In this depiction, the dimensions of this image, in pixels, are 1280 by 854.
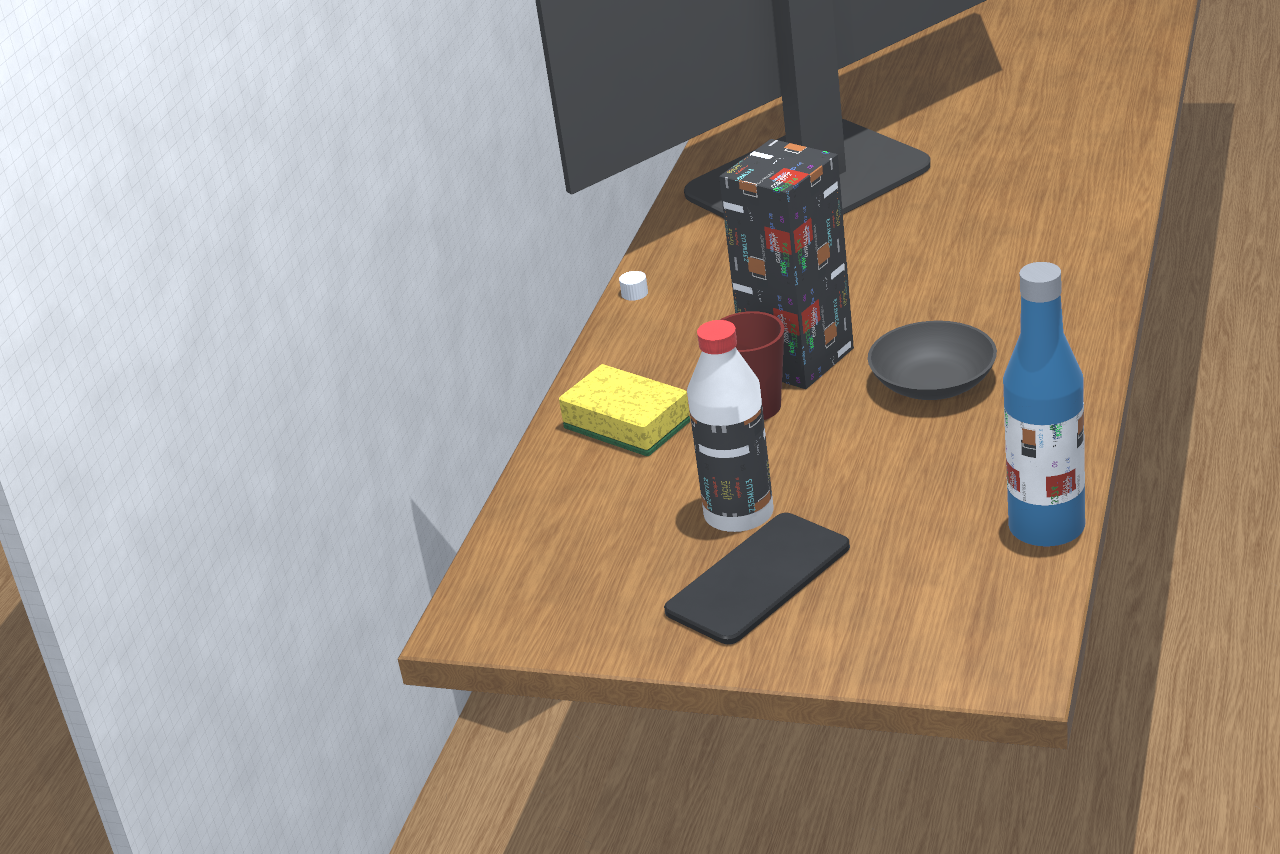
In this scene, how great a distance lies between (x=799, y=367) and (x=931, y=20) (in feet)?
1.774

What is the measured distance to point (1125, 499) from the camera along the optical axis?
2810 mm

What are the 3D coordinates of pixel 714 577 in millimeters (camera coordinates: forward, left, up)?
(1697, -59, -118)

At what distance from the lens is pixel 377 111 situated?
7.542ft

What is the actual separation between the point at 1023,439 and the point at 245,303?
785 millimetres

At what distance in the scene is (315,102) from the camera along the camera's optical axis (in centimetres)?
215.7

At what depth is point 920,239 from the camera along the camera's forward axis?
6.937ft

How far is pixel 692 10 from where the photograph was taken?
205.5cm

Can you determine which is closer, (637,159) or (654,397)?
(654,397)

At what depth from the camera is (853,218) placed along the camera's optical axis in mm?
2166

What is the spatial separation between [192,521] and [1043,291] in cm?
82.4

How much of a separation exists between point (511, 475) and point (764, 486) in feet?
0.795

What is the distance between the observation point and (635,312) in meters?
2.067

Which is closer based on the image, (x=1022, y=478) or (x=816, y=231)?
(x=1022, y=478)

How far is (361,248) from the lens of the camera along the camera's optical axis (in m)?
2.279

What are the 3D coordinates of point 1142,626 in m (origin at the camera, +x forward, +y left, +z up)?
(2.598, -0.605, -0.240)

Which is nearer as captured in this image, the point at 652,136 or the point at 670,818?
the point at 652,136
